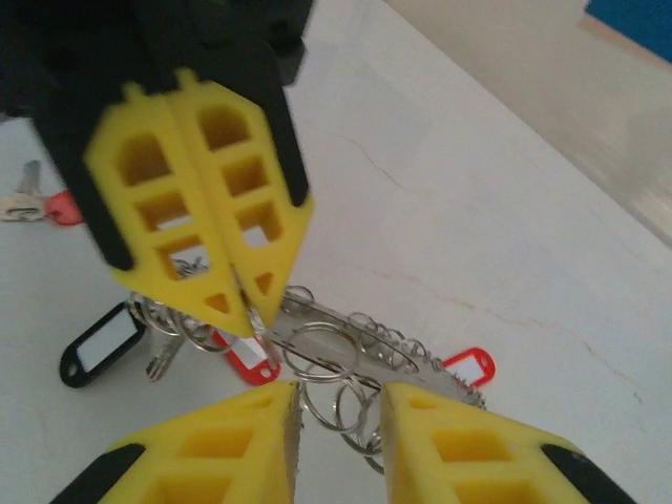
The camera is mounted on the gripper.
Nudge the red tag near <61, 209> a little rightward in the picture: are the red-tagged key near <473, 364> and the red tag near <61, 209> then closer together or further apart?
=> closer together
Does the red tag near <61, 209> fall inside the left half of the frame?
=> yes
Is the red-tagged key near <473, 364> closer to the right or left edge of the photo?
=> right
If you spun the picture half a turn, which of the red tag near <61, 209> or the red-tagged key near <473, 364> would sit lower in the frame?
=> the red tag
